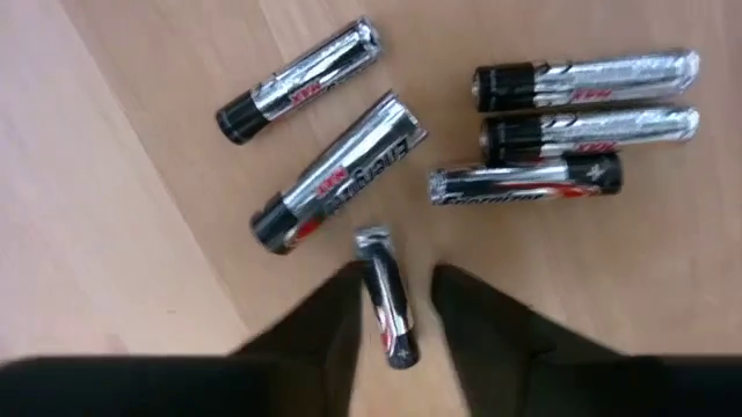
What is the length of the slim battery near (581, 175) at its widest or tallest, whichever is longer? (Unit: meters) 0.040
